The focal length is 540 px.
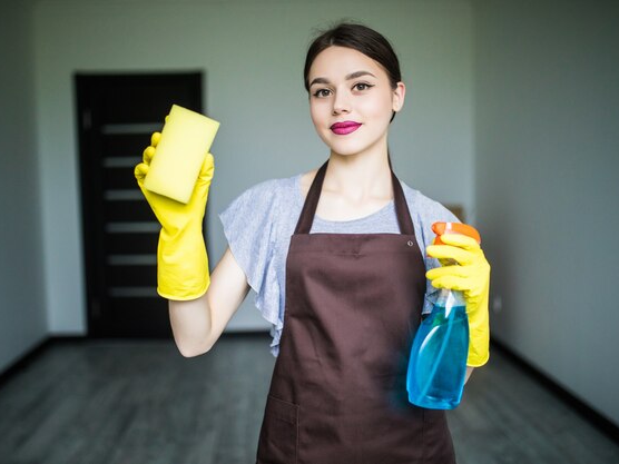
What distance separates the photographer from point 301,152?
407cm

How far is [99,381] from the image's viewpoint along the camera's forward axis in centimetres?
327

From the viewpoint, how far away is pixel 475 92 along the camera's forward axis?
4.05m

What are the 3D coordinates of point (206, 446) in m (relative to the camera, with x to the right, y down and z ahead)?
(-0.47, 0.97, 2.44)

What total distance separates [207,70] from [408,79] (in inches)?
58.5

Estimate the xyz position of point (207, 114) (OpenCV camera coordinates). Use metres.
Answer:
(-0.75, -0.87, 3.99)

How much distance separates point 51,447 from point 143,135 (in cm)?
230

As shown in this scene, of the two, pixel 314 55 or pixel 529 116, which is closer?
pixel 314 55

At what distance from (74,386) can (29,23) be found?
8.22ft

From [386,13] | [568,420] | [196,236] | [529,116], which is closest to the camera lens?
[196,236]

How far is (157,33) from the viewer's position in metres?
3.93

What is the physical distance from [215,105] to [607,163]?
2619 mm

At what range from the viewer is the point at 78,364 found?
3.60 m

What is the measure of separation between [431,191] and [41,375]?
9.78 ft

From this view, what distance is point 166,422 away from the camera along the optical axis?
8.81ft

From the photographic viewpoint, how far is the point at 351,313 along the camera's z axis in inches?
36.5

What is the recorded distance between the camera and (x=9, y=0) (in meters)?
3.39

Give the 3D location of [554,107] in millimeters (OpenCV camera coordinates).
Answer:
(1321, -671, 2938)

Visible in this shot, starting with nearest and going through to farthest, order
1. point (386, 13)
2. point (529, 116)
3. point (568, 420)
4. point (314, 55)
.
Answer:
1. point (314, 55)
2. point (568, 420)
3. point (529, 116)
4. point (386, 13)

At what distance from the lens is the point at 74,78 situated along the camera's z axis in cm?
392

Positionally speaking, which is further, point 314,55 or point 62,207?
point 62,207

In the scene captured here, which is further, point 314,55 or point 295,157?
point 295,157

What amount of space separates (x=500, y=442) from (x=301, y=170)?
2370 mm
